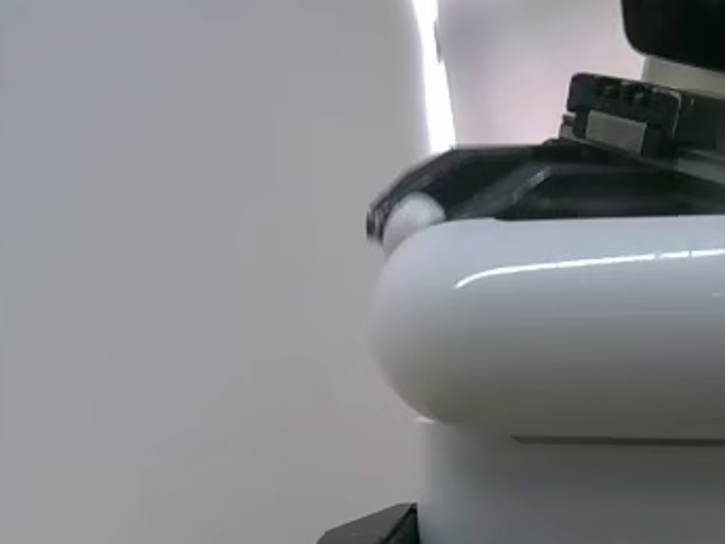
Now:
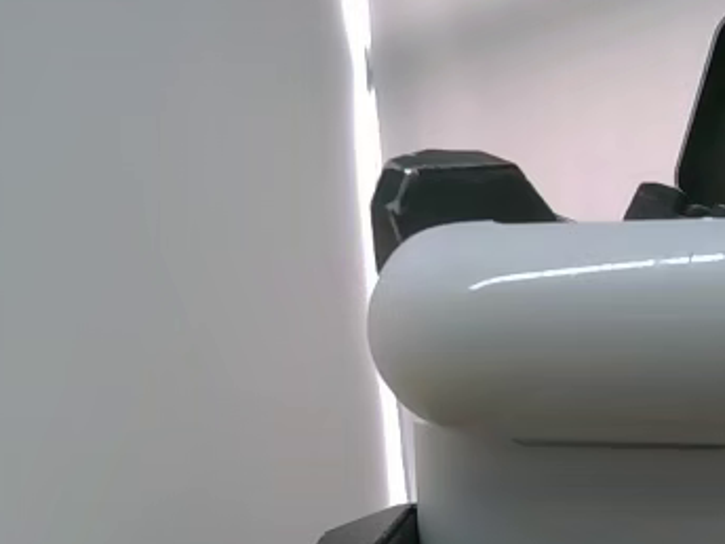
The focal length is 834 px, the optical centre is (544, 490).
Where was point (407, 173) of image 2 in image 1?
moved
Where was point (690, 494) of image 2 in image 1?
moved
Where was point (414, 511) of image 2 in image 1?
on the gripper
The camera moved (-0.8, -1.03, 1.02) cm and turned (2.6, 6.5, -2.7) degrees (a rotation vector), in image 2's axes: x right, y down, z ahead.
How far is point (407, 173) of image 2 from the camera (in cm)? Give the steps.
Same point in image 1: it moved, so can't triangulate
Depth by eye ≈ 12.2 cm
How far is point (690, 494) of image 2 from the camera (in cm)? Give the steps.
Same point in image 1: it moved, so can't triangulate
Depth by eye ≈ 8.8 cm
